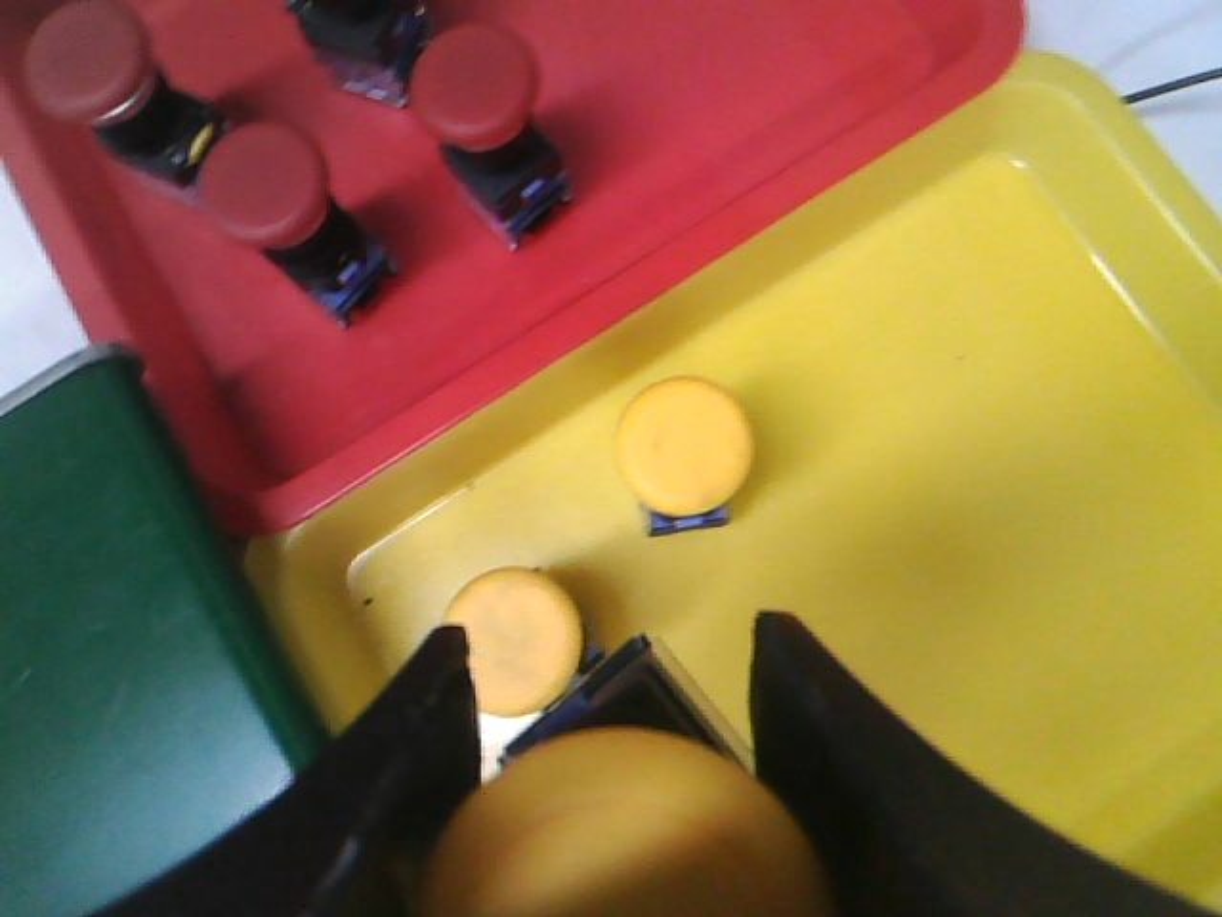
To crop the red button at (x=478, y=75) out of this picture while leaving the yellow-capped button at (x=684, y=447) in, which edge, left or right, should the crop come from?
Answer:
left
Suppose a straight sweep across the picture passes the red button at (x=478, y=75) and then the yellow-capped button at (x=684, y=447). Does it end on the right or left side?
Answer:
right
